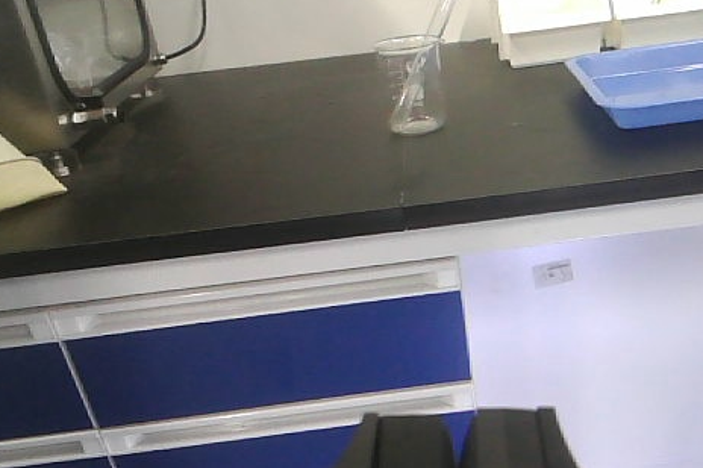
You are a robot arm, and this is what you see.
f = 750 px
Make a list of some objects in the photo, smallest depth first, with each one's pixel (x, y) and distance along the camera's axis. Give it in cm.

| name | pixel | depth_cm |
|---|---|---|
| blue drawer cabinet | [164, 373] | 76.0 |
| clear glass beaker | [411, 65] | 82.7 |

